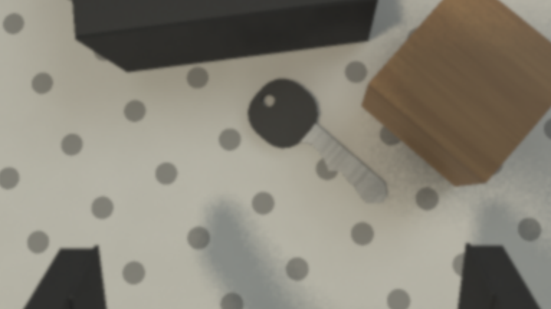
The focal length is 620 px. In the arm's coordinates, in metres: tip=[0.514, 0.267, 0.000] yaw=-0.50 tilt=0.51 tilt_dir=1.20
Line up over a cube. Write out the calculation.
Cube: at (469, 85)
Spot straight below the gripper: (298, 254)
Error right in the image ≈ 0.045 m
Error up in the image ≈ 0.044 m
Image right, in the arm's axes = (cos(yaw), sin(yaw)) = (cos(-0.50), sin(-0.50)) = (0.878, -0.479)
Image up, in the arm's axes = (-sin(yaw), cos(yaw)) = (0.479, 0.878)
Move = error right * image right + error up * image up = 0.045 * (0.878, -0.479) + 0.044 * (0.479, 0.878) = (0.061, 0.017) m
New position = tip + move = (0.514, 0.267) + (0.061, 0.017) = (0.575, 0.284) m
Distance to move = sqrt(0.061^2 + 0.017^2) = 0.063 m
Lined up already (within 0.02 m)? 0.063 >= 0.02, so no
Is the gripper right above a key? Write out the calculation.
Key: at (302, 127)
Spot straight below the gripper: (298, 254)
Error right in the image ≈ 0.002 m
Error up in the image ≈ 0.038 m
Image right, in the arm's axes = (cos(yaw), sin(yaw)) = (cos(-0.50), sin(-0.50)) = (0.878, -0.479)
Image up, in the arm's axes = (-sin(yaw), cos(yaw)) = (0.479, 0.878)
Move = error right * image right + error up * image up = 0.002 * (0.878, -0.479) + 0.038 * (0.479, 0.878) = (0.020, 0.032) m
New position = tip + move = (0.514, 0.267) + (0.020, 0.032) = (0.534, 0.299) m
Distance to move = sqrt(0.020^2 + 0.032^2) = 0.038 m
Lined up (within 0.02 m)? 0.038 >= 0.02, so no
